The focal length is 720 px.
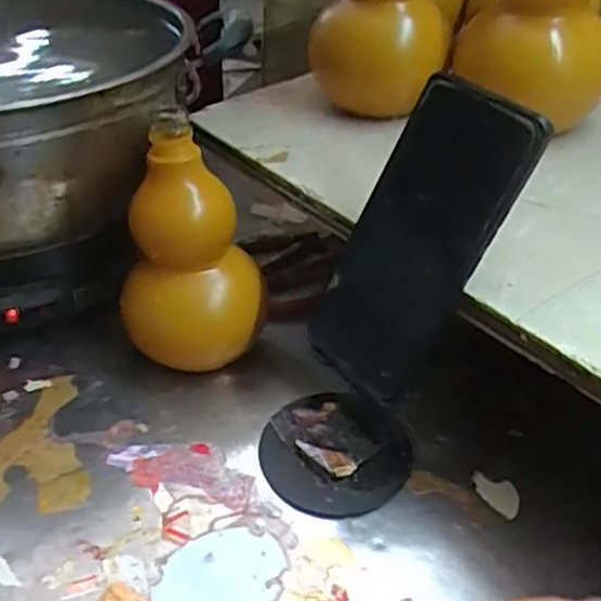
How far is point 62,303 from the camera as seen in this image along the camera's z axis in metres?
0.514

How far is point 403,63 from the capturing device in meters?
0.520

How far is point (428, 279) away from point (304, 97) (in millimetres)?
251

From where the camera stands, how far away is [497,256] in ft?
1.281

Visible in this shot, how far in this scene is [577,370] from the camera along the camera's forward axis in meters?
0.326

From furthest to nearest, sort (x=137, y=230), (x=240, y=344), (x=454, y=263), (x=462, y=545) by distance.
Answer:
(x=240, y=344)
(x=137, y=230)
(x=462, y=545)
(x=454, y=263)

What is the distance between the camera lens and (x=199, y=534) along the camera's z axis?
0.402m

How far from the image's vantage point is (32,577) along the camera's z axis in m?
0.380

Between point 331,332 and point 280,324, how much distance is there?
0.469 feet

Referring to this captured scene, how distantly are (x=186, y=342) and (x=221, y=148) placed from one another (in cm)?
13.1

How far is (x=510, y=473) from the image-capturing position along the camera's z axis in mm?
436

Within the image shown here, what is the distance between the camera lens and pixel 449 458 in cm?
44.0

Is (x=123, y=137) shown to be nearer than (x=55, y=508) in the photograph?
No

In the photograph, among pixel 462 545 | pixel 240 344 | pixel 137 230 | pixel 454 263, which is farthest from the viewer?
pixel 240 344

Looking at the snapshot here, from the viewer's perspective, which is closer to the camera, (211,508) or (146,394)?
(211,508)

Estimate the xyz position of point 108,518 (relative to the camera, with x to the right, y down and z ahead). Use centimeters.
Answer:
(-10.9, 12.4, 40.8)

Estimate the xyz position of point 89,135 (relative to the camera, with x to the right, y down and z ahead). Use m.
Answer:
(-0.129, -0.100, 0.436)

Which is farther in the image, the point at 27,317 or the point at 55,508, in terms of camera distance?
the point at 27,317

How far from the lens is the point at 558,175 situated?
0.459 meters

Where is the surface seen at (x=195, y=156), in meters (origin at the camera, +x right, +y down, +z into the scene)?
(-0.066, -0.090, 0.448)

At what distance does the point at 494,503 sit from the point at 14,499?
0.921ft

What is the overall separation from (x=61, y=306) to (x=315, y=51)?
25.9 centimetres

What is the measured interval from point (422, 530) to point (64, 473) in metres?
0.214
